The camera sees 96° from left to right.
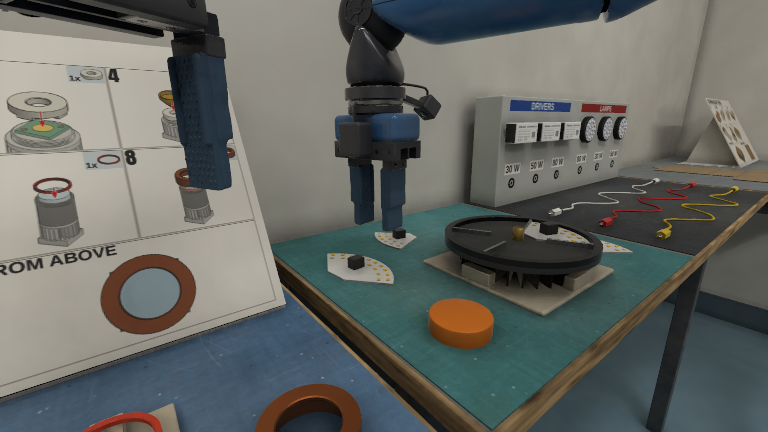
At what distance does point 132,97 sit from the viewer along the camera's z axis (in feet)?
1.112

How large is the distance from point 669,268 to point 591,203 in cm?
36.4

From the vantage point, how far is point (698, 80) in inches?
67.51

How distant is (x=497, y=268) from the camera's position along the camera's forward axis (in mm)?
366

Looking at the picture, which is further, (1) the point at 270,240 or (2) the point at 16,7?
(1) the point at 270,240

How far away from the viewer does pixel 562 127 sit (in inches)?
32.28

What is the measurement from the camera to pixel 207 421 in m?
0.223

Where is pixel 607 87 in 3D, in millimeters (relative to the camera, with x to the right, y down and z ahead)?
(770, -442, 1186)

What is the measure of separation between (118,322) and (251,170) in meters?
0.288

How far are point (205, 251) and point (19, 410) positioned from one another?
0.157 m

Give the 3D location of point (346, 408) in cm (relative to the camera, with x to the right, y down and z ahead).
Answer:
(-2.2, 11.5, 20.7)

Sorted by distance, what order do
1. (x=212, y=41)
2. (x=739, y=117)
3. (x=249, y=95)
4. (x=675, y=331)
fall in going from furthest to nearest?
(x=739, y=117) → (x=675, y=331) → (x=249, y=95) → (x=212, y=41)

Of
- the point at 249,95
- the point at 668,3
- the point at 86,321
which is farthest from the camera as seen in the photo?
the point at 668,3

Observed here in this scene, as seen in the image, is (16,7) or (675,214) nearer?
(16,7)

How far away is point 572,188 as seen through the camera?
0.968 meters

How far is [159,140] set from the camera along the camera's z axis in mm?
340

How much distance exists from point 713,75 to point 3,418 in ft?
8.142

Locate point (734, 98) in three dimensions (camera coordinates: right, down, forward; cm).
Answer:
(165.5, -55.5, 162.6)

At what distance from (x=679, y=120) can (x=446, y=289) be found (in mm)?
2050

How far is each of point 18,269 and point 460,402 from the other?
34.1cm

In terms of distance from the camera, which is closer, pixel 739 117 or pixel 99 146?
pixel 99 146

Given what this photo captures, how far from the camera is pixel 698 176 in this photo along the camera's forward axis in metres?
1.151

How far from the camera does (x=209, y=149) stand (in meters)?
0.198
